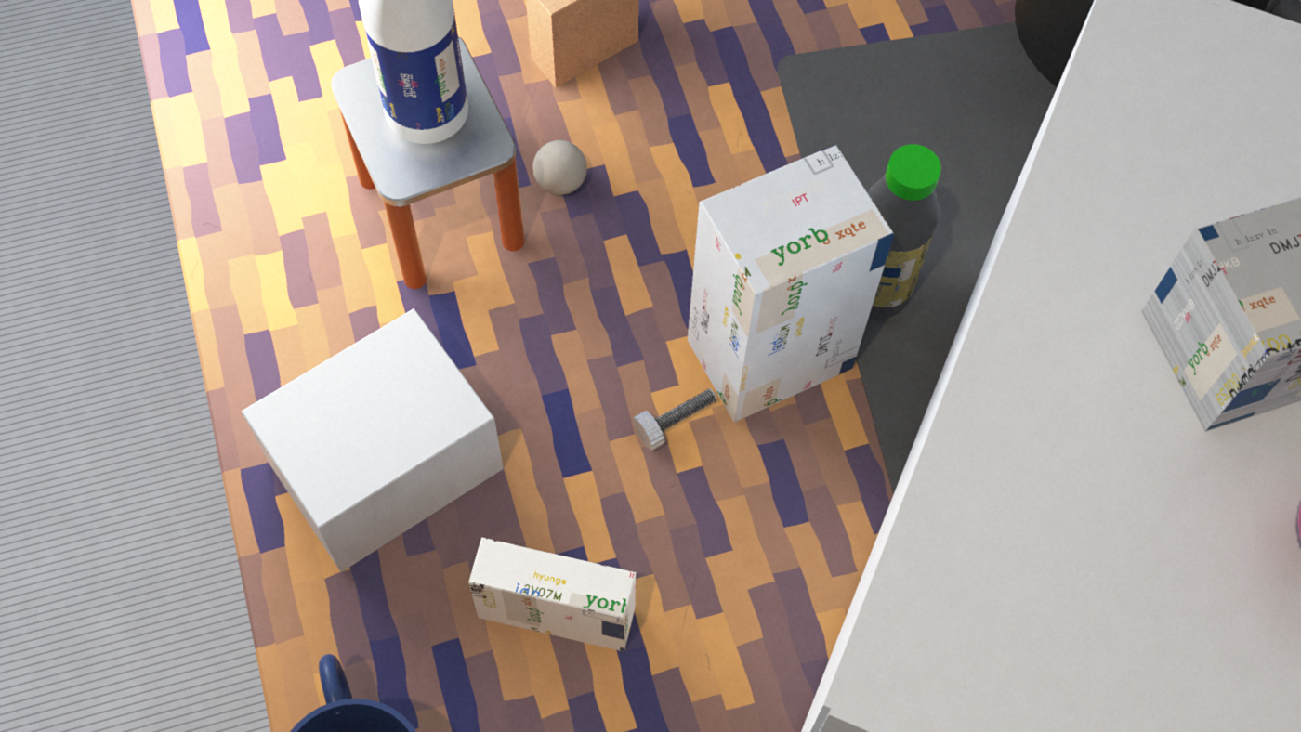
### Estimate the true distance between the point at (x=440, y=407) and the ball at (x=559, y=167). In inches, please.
8.2 inches

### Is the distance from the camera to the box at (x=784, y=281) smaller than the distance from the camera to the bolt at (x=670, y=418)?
Yes

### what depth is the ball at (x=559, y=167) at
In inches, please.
40.6 inches

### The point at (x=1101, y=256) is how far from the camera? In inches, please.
28.9 inches

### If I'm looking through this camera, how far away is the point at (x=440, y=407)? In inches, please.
35.6 inches

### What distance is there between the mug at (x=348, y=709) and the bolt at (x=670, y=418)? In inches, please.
10.6 inches

